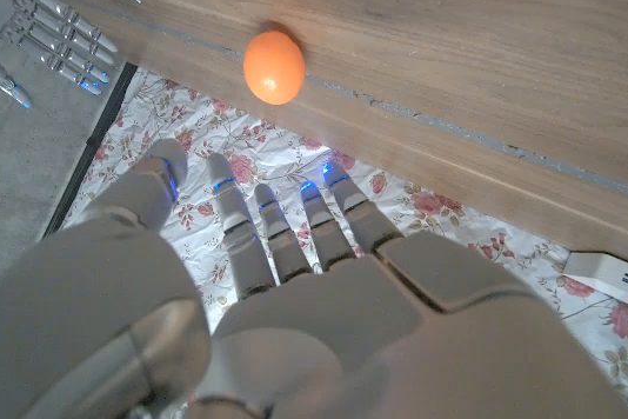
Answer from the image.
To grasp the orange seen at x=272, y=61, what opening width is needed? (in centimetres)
I'd estimate 7.2 cm.
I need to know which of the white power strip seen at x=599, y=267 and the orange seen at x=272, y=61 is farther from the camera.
The white power strip is more distant.
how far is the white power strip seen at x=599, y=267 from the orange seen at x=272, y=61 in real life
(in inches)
Somewhere around 23.3 in.
